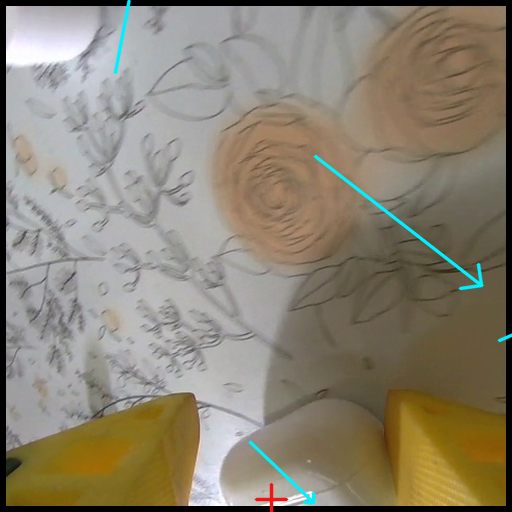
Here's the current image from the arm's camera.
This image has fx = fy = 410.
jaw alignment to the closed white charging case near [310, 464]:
0.4cm to the right and 1.0cm down
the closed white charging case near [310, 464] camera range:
9.1cm
